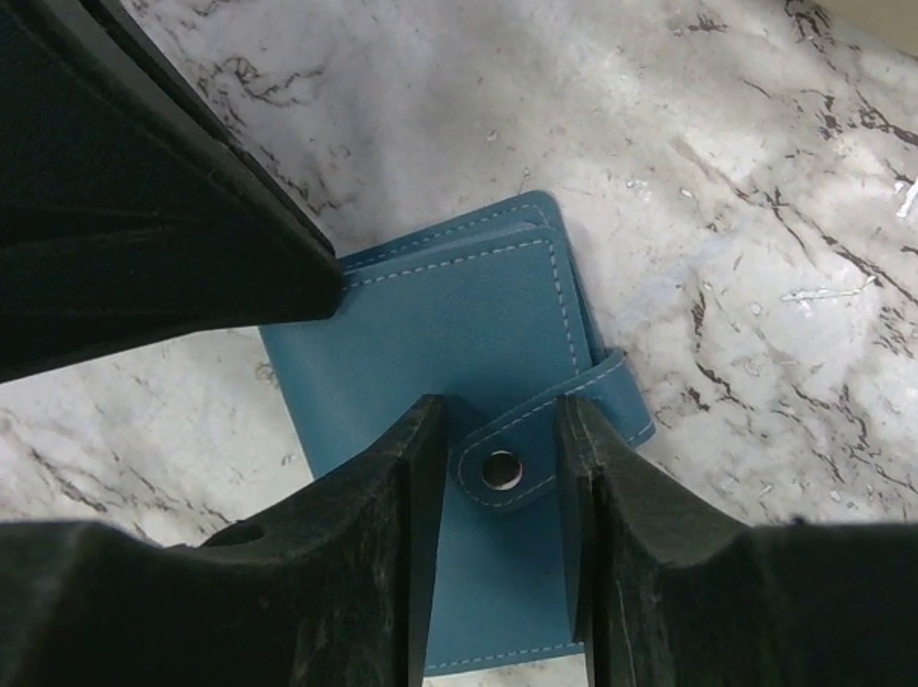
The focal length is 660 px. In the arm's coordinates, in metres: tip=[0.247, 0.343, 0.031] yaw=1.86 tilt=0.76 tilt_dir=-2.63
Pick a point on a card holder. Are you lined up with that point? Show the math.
Card holder: pixel (463, 323)
Where the gripper would land if lowered vertically: (503, 408)
Offset right in the image ≈ -0.009 m
Offset up in the image ≈ 0.019 m
Image right, in the arm's axes = (cos(yaw), sin(yaw)) = (cos(1.86), sin(1.86)) = (-0.285, 0.958)
Image up, in the arm's axes = (-sin(yaw), cos(yaw)) = (-0.958, -0.285)
Move = offset right × image right + offset up × image up = -0.009 × (-0.285, 0.958) + 0.019 × (-0.958, -0.285) = (-0.016, -0.014) m
New position = tip + move = (0.247, 0.343) + (-0.016, -0.014) = (0.231, 0.329) m
Distance to move = √((-0.016)² + (-0.014)²) = 0.021 m
Lined up (within 0.02 m)? 0.021 ≥ 0.02, so no
